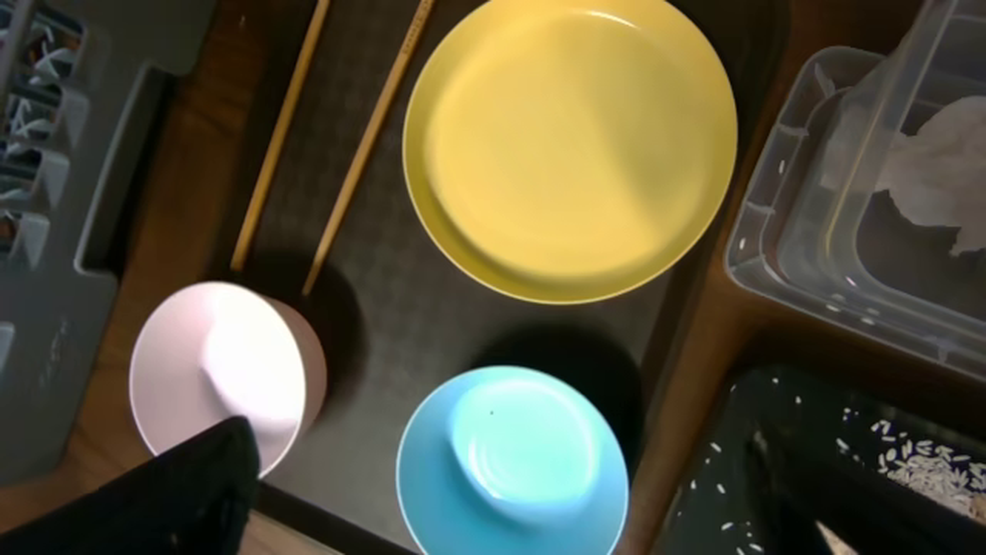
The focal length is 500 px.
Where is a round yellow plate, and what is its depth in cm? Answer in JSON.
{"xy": [570, 125], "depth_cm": 29.8}
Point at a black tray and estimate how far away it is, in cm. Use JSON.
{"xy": [412, 324], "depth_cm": 31.6}
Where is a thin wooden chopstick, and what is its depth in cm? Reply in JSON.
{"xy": [324, 245], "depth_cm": 32.7}
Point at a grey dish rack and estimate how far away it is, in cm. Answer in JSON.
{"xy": [94, 51], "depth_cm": 29.2}
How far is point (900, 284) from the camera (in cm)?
25.8
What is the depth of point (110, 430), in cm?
36.2
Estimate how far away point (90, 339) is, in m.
0.353
